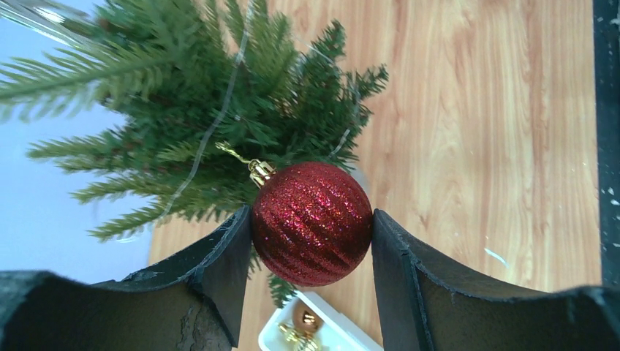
Hey, how would you shift the red glitter bauble seen at (311, 210) so it ends up where the shiny gold ball seen at (306, 321) is? Use the camera's left/right, up/down and forward/back. Round it.
Answer: 1 centimetre to the left / 19 centimetres down / 31 centimetres forward
Is the width of the shiny gold ball over 2 centimetres?
Answer: yes
